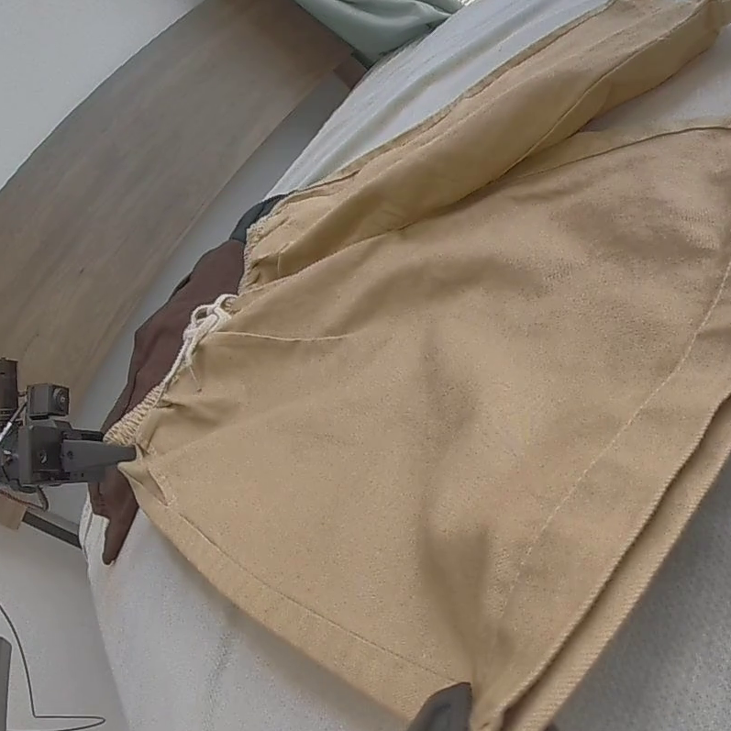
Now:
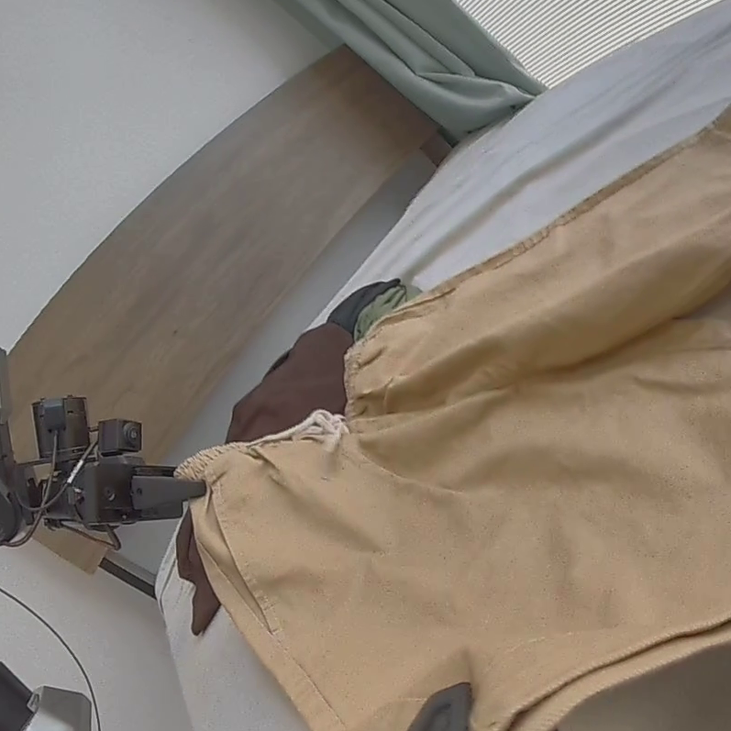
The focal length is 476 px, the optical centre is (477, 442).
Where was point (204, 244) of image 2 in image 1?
[108, 178]
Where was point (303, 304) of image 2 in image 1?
[211, 231]
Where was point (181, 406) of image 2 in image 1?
[90, 349]
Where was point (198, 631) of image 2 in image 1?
[110, 560]
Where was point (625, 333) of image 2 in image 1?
[497, 168]
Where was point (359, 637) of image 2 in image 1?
[228, 499]
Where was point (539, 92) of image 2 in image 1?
[456, 9]
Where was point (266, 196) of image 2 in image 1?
[172, 126]
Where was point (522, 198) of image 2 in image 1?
[424, 96]
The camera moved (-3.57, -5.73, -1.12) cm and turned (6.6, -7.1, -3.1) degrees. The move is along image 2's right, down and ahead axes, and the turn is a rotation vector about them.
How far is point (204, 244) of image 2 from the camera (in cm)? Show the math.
Same point in image 1: (108, 178)
Lens distortion: too large to triangulate
Depth by eye ≈ 93.7 cm
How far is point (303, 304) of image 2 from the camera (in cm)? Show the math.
Same point in image 1: (211, 231)
Lens distortion: too large to triangulate
Depth by eye ≈ 108.2 cm
